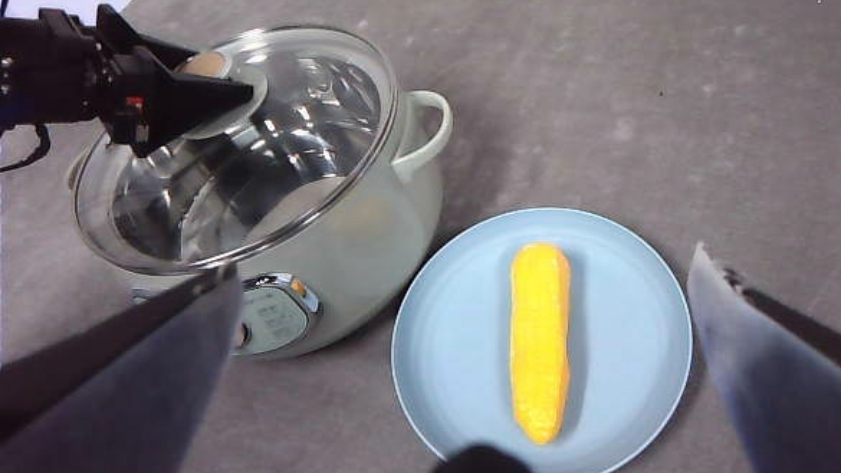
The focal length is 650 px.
Keeping the gripper fixed, which way in the image must the corn be moved to line up with it: left or right?
left

Please say whether the corn appears left or right of the lidded steamer in the photo.
right

What horizontal direction, left or right, takes the plate seen at (633, 387) to the lidded steamer in this picture?
left

